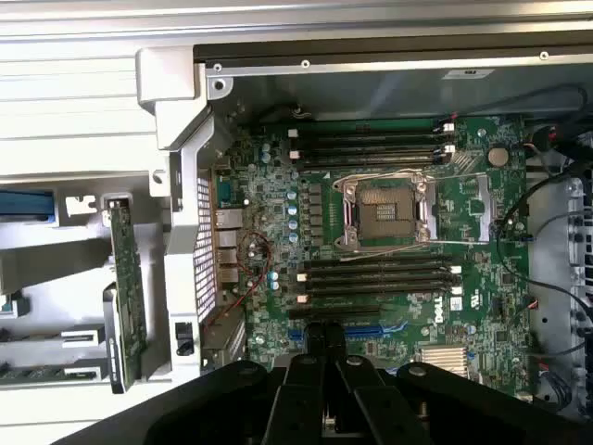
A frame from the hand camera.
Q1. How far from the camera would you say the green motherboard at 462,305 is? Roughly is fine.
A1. About 36 centimeters.

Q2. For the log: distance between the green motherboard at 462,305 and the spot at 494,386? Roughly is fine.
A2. About 9 centimeters.

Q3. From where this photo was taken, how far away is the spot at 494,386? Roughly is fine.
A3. About 36 centimeters.

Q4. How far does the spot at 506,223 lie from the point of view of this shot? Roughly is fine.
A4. About 36 centimeters.

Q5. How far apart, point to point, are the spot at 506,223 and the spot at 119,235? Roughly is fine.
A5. About 36 centimeters.

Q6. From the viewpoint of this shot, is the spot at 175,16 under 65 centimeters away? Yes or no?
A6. Yes.

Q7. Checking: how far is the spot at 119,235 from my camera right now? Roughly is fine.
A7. About 31 centimeters.

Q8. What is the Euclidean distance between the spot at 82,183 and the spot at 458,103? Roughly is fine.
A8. About 36 centimeters.

